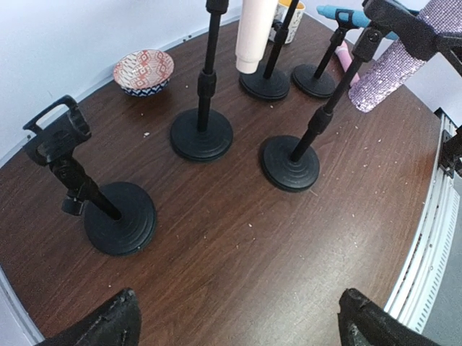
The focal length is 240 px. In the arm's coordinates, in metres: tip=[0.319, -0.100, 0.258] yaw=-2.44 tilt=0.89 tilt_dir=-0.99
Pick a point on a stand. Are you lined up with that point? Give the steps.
Stand: pixel (201, 132)
Going straight down, the gripper lands at: (213, 295)
Offset right in the image ≈ -0.033 m
Offset up in the image ≈ 0.255 m
Image right, in the arm's axes = (cos(yaw), sin(yaw)) = (cos(-2.44), sin(-2.44)) = (-0.764, -0.645)
Image up, in the arm's axes = (-sin(yaw), cos(yaw)) = (0.645, -0.764)
Move = offset right * image right + offset up * image up = -0.033 * (-0.764, -0.645) + 0.255 * (0.645, -0.764) = (0.190, -0.174) m
Target = tip + move = (0.319, -0.100) + (0.190, -0.174) = (0.509, -0.274) m
Distance to move = sqrt(0.190^2 + (-0.174)^2) = 0.258 m
Lined up (within 0.02 m)? 0.258 >= 0.02, so no
